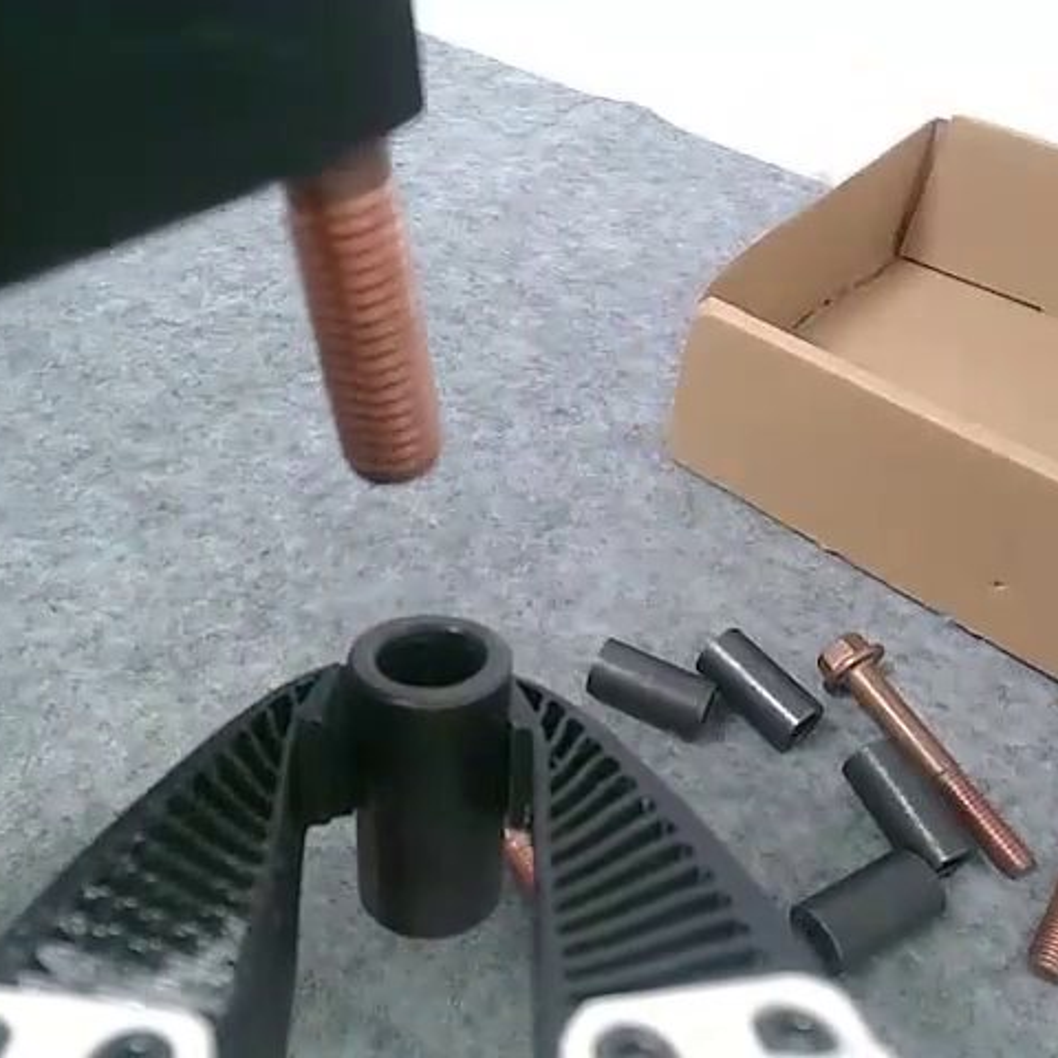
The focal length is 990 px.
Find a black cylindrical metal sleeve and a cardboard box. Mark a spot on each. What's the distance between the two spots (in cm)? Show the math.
Black cylindrical metal sleeve: pixel (920, 825), depth ≈ 25.4 cm
Cardboard box: pixel (926, 375), depth ≈ 39.4 cm
Gap across the image ≈ 15.1 cm
Depth gap = 39.4 - 25.4 = 14.0 cm
Straight-line distance = √(gap across the image² + depth gap²) = √(15.1² + 14.0²) = 20.6 cm
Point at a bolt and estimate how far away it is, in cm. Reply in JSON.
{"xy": [851, 660], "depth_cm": 28.7}
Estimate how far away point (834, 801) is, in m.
0.274
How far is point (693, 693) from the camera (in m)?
0.278
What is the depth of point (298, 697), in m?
0.122
